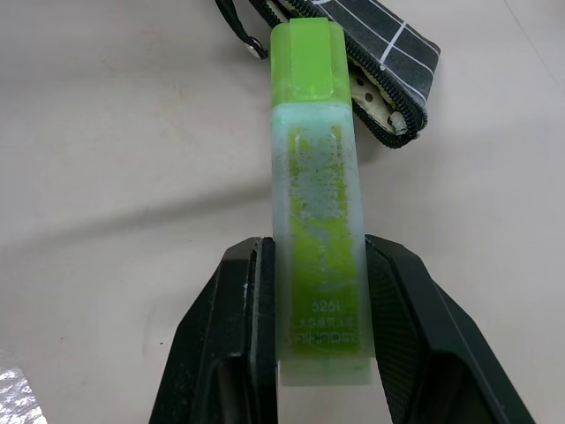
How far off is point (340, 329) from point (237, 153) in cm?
11.0

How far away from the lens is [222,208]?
0.524 feet

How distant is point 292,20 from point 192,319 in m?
0.10

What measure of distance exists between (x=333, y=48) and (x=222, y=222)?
8.5cm

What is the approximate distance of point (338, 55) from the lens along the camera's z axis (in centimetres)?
11.0

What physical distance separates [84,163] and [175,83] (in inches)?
2.27

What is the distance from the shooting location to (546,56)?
0.834ft

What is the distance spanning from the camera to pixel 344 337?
3.13 inches

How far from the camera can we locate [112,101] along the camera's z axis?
0.16 metres

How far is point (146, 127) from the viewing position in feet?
0.53

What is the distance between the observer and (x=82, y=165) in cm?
15.1

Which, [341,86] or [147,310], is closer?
[341,86]

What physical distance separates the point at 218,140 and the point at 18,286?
10.2 cm

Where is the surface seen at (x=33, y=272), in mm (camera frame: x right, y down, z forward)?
(-95, 23, 135)

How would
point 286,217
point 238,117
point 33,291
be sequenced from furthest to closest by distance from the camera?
1. point 238,117
2. point 33,291
3. point 286,217

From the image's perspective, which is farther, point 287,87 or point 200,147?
point 200,147

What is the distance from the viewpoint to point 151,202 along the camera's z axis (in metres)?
0.15

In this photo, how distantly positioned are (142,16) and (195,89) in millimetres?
48

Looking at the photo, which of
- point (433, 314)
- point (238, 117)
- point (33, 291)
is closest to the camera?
point (433, 314)

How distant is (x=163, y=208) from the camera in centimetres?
15.4

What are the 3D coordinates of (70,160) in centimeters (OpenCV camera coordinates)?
(-9.0, -2.3, 15.0)

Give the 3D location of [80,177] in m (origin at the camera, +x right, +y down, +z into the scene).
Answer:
(-0.084, -0.016, 0.149)

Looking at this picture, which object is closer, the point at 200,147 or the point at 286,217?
the point at 286,217
